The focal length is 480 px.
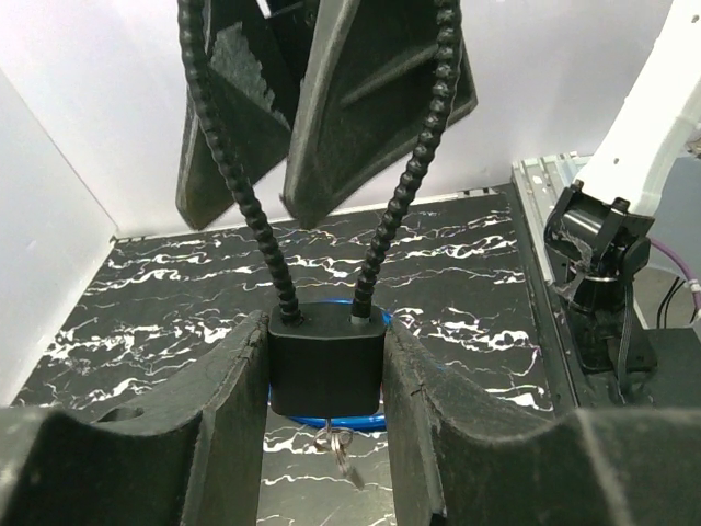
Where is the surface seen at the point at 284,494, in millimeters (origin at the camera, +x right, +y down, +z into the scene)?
(-66, 232, 467)

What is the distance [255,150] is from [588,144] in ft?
2.28

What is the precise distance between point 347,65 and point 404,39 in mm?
27

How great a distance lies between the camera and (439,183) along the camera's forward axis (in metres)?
0.78

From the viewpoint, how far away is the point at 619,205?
1.430 ft

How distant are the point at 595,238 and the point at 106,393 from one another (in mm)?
611

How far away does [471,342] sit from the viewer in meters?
0.55

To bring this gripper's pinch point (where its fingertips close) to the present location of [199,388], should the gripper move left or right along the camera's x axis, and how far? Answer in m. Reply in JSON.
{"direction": "left", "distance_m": 0.020}

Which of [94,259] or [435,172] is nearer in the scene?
[435,172]

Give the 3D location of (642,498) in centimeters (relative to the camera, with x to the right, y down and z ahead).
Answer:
(1.9, 1.5, 3.1)

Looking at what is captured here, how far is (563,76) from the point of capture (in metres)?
0.66

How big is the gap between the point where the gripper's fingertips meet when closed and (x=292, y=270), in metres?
0.57

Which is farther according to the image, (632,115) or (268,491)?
(268,491)

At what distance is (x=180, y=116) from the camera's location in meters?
0.74

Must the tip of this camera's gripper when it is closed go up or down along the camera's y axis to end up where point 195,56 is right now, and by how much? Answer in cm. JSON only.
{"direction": "up", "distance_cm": 6.7}

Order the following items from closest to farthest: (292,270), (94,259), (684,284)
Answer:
(684,284) < (292,270) < (94,259)

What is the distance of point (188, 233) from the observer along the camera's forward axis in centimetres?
85.0

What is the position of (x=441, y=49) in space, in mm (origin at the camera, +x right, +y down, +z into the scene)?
(22, -51, 114)

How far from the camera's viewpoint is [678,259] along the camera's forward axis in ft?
1.84

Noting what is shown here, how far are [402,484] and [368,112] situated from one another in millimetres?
101

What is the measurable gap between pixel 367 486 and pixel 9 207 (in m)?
0.66

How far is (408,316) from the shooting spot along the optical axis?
598 mm

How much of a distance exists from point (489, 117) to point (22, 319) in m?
0.77

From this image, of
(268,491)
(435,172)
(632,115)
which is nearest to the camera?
(632,115)

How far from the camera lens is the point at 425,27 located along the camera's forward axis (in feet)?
0.49

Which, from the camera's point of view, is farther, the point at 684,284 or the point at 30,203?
the point at 30,203

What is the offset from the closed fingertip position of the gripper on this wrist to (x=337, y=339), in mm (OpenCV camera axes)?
(4, 1, -22)
